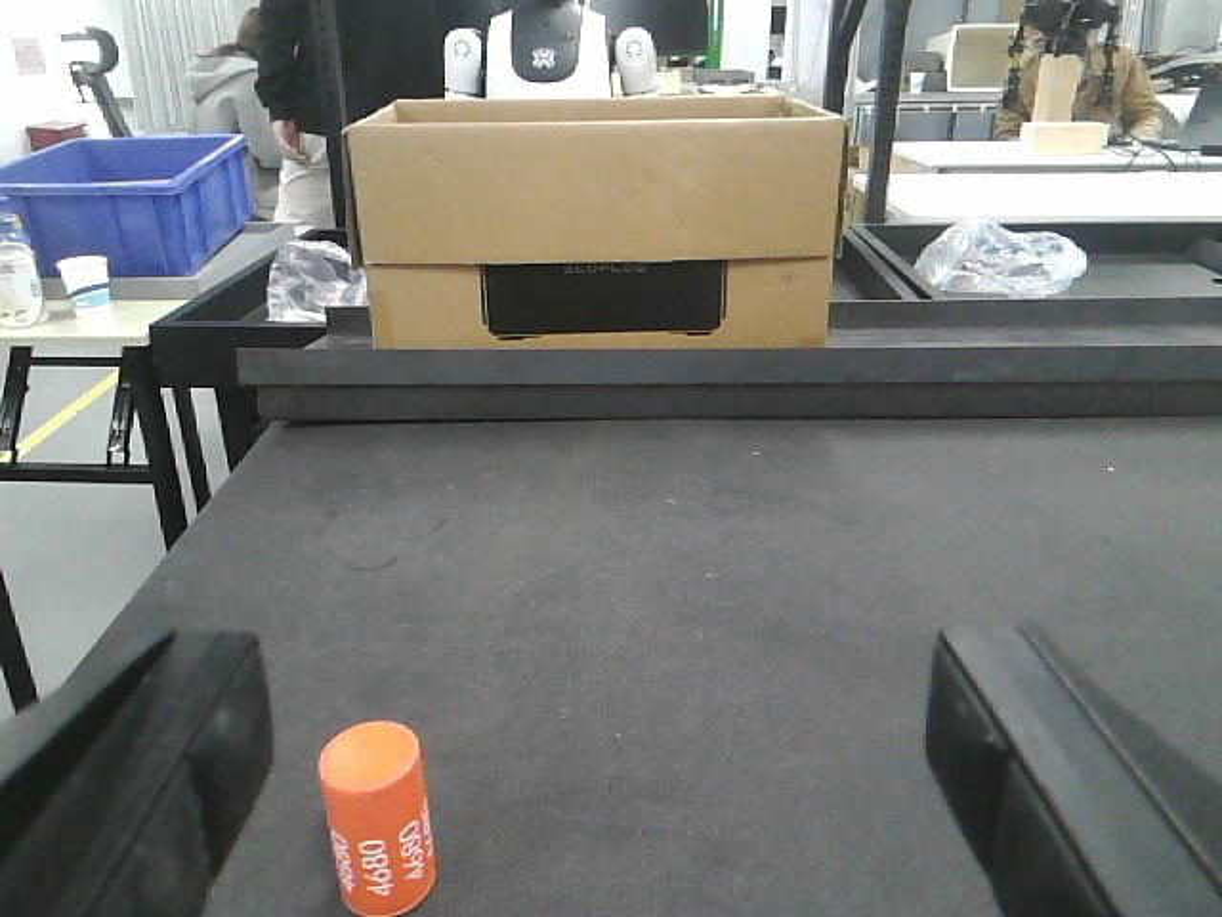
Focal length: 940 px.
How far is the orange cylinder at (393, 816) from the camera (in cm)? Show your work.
True size ≈ 4.5 cm
Edges: (328, 827), (430, 811)
Apparent size = sqrt((430 - 328)^2 + (827 - 811)^2) = 103 px
Depth = focal length * true size / apparent size = 940 * 4.5 / 103 = 41.1 cm
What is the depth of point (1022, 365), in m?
0.927
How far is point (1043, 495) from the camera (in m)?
0.809
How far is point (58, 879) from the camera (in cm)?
7.2
